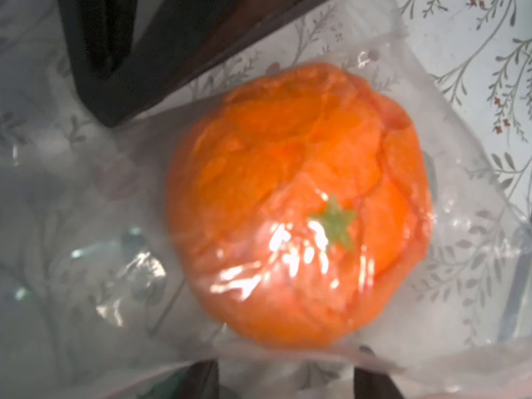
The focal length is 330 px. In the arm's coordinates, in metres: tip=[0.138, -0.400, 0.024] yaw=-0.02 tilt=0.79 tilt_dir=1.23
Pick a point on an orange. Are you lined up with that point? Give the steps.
Orange: pixel (300, 209)
Where the gripper would land if lowered straight down: (275, 356)
Offset right in the picture: about -0.005 m (measured in the arm's xy plane; from this camera angle, the point appears right of the landing spot)
Offset up in the picture: about 0.038 m
Picture right, in the arm's axes = (cos(yaw), sin(yaw)) = (cos(-0.02), sin(-0.02)) = (1.000, -0.020)
Picture up, in the arm's axes = (-sin(yaw), cos(yaw)) = (0.020, 1.000)
Move = offset right * picture right + offset up * picture up = -0.005 * (1.000, -0.020) + 0.038 * (0.020, 1.000) = (-0.004, 0.038) m
Target = tip + move = (0.138, -0.400) + (-0.004, 0.038) = (0.134, -0.362) m
Length of the move = sqrt((-0.004)^2 + 0.038^2) = 0.038 m
Lined up (within 0.02 m)? 0.038 >= 0.02, so no
